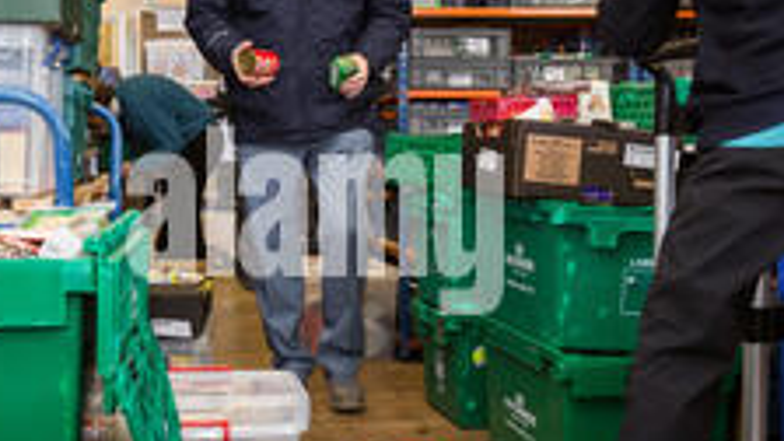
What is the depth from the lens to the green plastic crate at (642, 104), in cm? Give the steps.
Edges: (611, 106), (689, 100)
Real span parallel to the image plane ≈ 25.3 cm
Apparent span = √((689 − 611)² + (106 − 100)²) = 78 px
Focal length ≈ 1140 px
Distance from the camera = focal length × real span ÷ apparent span = 1140 × 25.3 ÷ 78 = 369.8 cm
